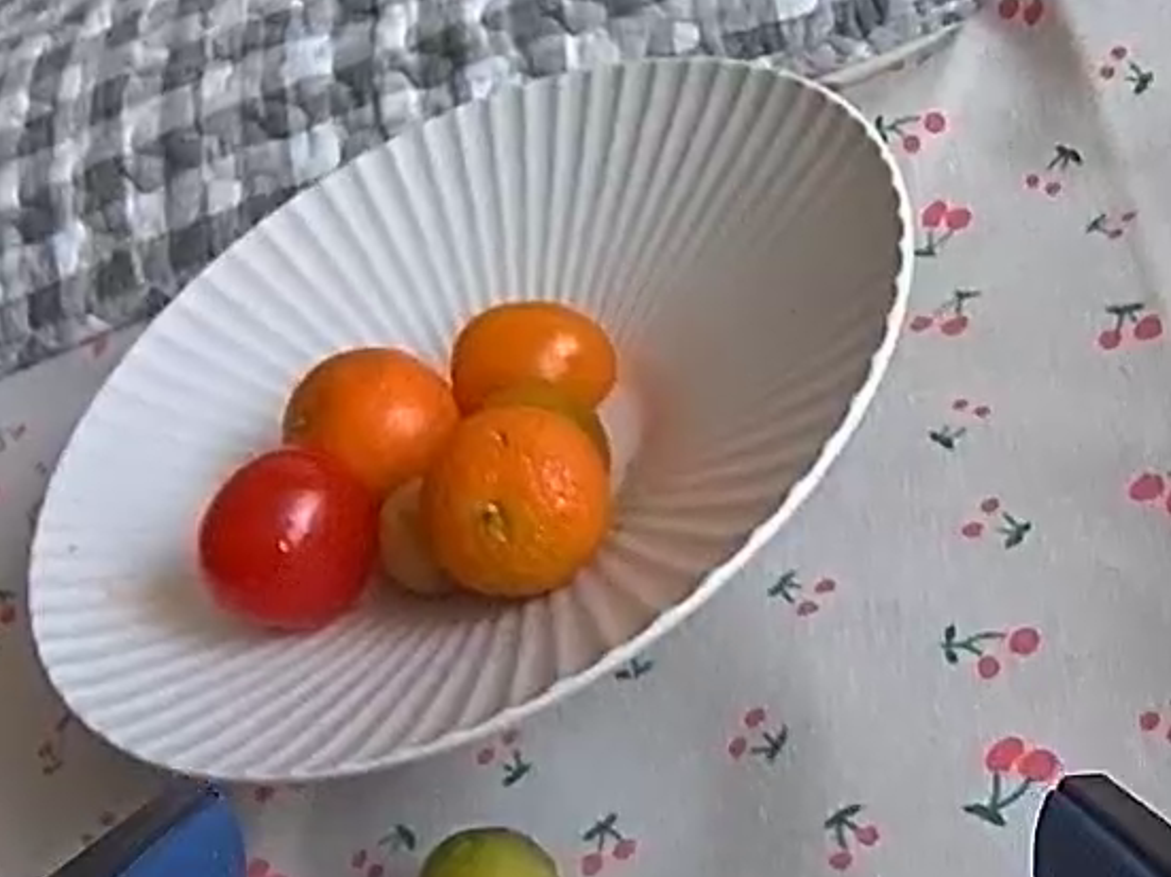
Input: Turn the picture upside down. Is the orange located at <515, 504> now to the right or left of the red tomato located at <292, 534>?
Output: Left
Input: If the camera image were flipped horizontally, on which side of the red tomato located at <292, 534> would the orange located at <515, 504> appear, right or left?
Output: Left
